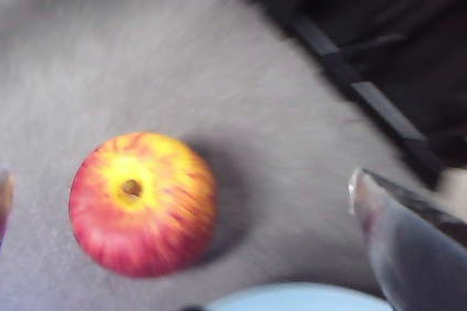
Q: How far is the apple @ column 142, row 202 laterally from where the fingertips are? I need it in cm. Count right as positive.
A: -1.9
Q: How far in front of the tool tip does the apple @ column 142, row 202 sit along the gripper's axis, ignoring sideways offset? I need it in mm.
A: 72
